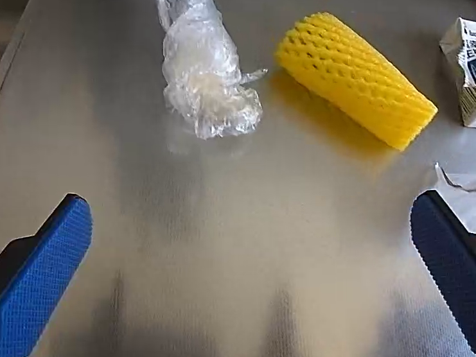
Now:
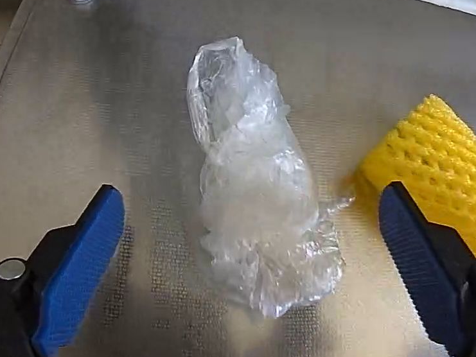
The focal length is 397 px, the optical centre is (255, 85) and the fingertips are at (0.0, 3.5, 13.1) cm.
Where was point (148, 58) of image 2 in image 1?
[132, 13]
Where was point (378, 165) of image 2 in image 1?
[284, 51]
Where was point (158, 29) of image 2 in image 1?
out of view
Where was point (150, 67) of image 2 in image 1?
[133, 19]
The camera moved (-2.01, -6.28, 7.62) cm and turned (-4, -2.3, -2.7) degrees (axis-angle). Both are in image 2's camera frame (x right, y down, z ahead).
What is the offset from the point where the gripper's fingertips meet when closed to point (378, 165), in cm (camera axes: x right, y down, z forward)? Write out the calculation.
Match in image 1: (284, 51)
Lens distortion: small
With the camera's turn undone = (284, 51) rotated by (4, 2.3, 2.7) degrees = (303, 24)
Parallax in y = 24 - 165 = -141 px
Pixels from centre = 24 - 85 = -61 px
Depth = (focal length * move down - pixels from centre * move ahead) / parallax = (397 * (-6.28) - (-61) * 7.62) / (-141) = (-2493.16 - (-464.82)) / (-141) = -2028.34 / (-141) = 14.4 cm
Right of the camera ≈ 4.7 cm
Down from the camera ≈ 3.1 cm
From the fingertips = (right, down, depth) - fingertips = (4.7, 3.1, 14.4) - (0.0, 3.5, 13.1) = (4.7, -0.4, 1.3) cm
Between the fingers? maybe
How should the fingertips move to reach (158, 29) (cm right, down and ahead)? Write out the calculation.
Match in image 1: out of view, so can't triangulate
Depth by eye ≈ 18.1 cm
Right of the camera = (x - centre x) * depth / focal length = (158 - 255) * 18.1 / 397 = -4.4 cm
Down from the camera = (y - centre y) * depth / focal length = (29 - 85) * 18.1 / 397 = -2.6 cm
From the fingertips = (right, down, depth) - fingertips = (-4.4, -2.6, 18.1) - (0.0, 3.5, 13.1) = (-4.4, -6.1, 5.0) cm
Between the fingers? no
